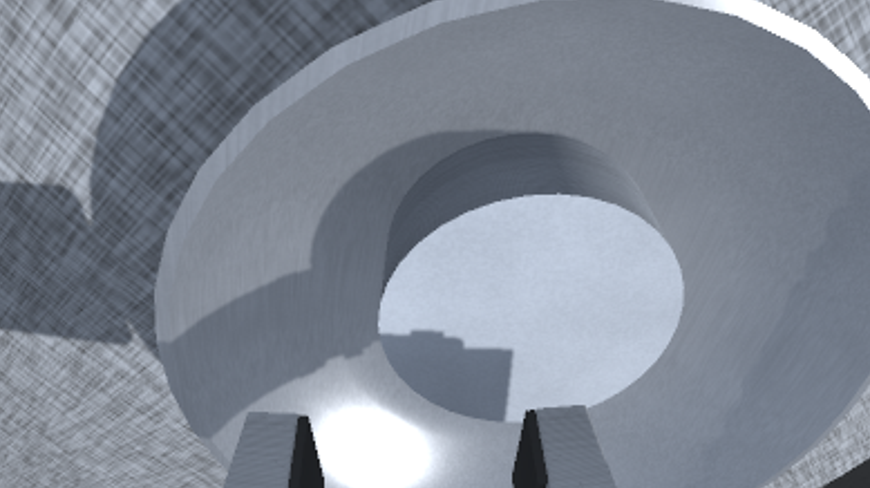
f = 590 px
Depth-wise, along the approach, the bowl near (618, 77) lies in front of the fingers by 3 centimetres.
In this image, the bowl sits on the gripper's right.
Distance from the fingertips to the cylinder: 4 centimetres.
